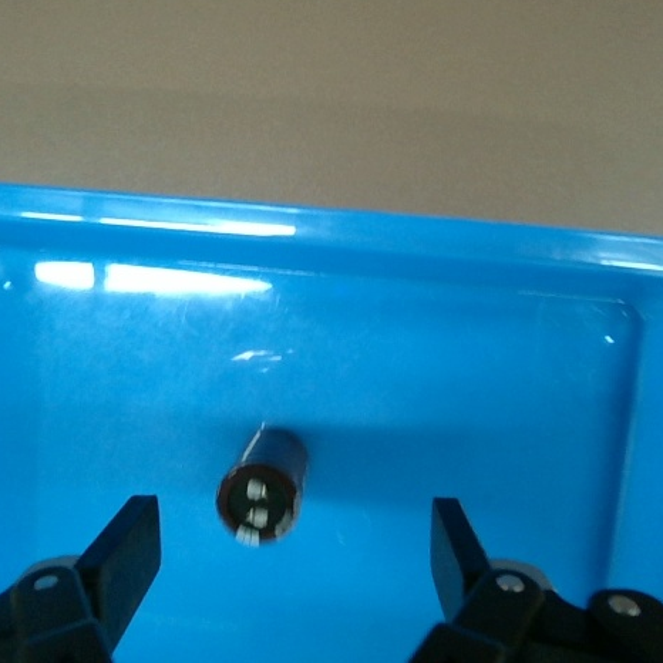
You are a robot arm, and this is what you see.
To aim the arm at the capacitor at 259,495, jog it 0.5 in to the left and 0.1 in up.
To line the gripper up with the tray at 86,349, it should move 3.7 in to the left and 1.8 in up.
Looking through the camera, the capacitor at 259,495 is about 7.5 in away.
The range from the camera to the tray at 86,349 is 9.4 in.
